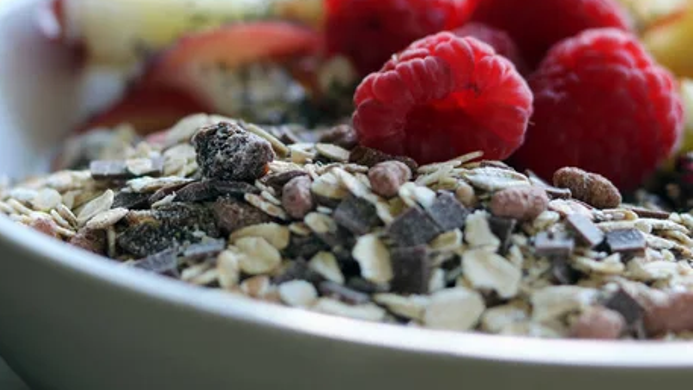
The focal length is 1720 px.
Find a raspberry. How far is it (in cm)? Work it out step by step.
Pixel: (443, 102)
Edge pixels: (355, 106), (531, 97)
Span in pixels = sqrt((531 - 355)^2 + (106 - 97)^2) = 176 px
True span ≈ 2.1 cm
Distance = focal length * true span / span in pixels = 1720 * 2.1 / 176 = 20.5 cm
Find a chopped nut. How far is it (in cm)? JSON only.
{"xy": [587, 187], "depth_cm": 19.7}
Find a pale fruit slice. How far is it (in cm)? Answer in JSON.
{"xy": [146, 11], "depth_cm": 26.9}
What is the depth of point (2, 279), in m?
0.17
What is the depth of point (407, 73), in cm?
20.2
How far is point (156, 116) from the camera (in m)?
0.26
